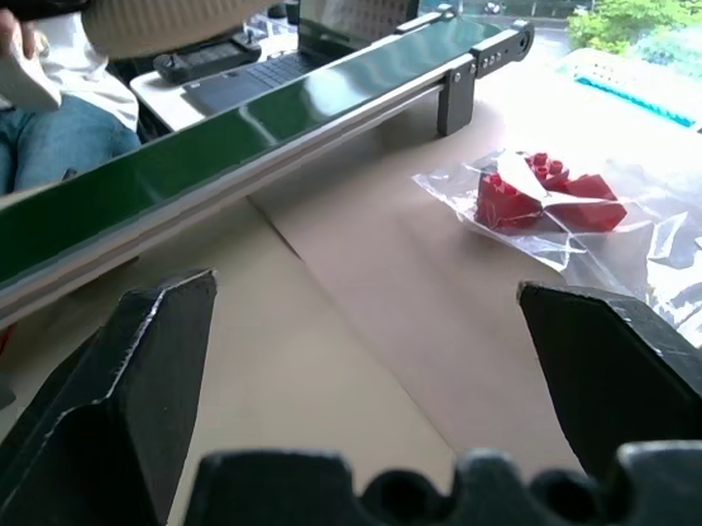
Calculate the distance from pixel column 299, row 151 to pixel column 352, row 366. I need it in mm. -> 166 mm
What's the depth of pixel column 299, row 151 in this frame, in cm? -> 36.9 cm
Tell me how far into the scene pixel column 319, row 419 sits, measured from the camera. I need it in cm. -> 26.7 cm
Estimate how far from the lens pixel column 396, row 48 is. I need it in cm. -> 48.1 cm
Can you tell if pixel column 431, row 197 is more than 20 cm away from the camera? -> yep
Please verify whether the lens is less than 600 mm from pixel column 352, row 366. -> yep
